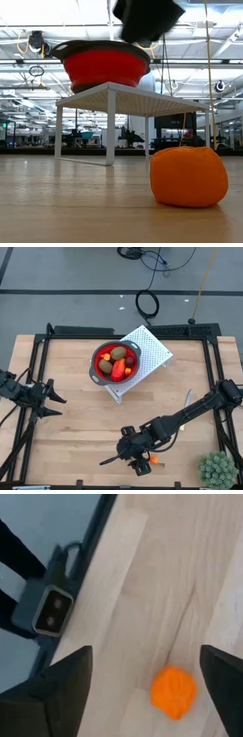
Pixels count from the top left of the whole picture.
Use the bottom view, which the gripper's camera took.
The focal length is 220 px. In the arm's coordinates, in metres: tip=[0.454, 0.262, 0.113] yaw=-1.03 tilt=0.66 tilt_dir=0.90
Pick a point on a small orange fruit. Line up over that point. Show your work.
Small orange fruit: at (174, 692)
Going straight down, the gripper lands at: (163, 662)
Offset right in the image ≈ 0.010 m
Offset up in the image ≈ -0.025 m
Image right, in the arm's axes = (cos(yaw), sin(yaw)) = (cos(-1.03), sin(-1.03)) = (0.515, -0.857)
Image up, in the arm's axes = (-sin(yaw), cos(yaw)) = (0.857, 0.515)
Move = offset right * image right + offset up * image up = 0.010 * (0.515, -0.857) + (-0.025) * (0.857, 0.515) = (-0.016, -0.021) m
Goal = tip + move = (0.454, 0.262) + (-0.016, -0.021) = (0.438, 0.241) m
Length of the move = sqrt((-0.016)^2 + (-0.021)^2) = 0.026 m
Lined up to begin with (within 0.02 m)? 0.026 >= 0.02, so no
